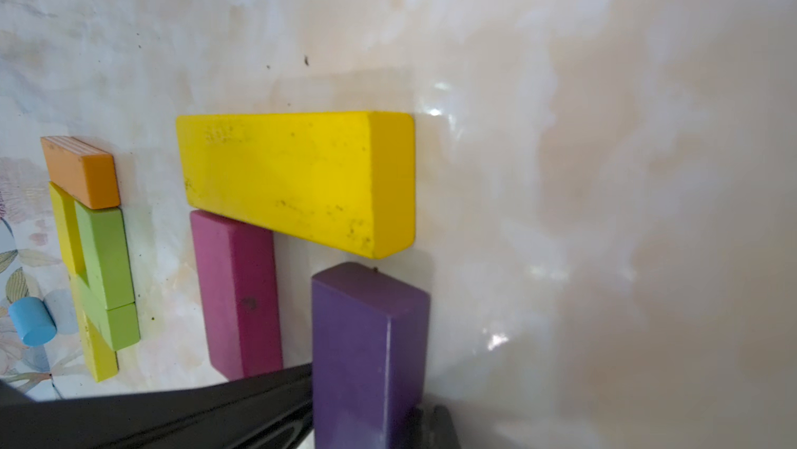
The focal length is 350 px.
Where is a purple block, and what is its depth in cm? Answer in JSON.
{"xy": [371, 312], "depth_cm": 8.0}
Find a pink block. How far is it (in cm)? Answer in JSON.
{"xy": [234, 246], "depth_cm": 11.6}
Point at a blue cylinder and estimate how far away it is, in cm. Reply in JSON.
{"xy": [30, 317], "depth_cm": 42.8}
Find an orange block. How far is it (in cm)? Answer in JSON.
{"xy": [79, 165], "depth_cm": 20.0}
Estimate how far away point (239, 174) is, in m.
0.104
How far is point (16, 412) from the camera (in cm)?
7.7
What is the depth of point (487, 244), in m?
0.081
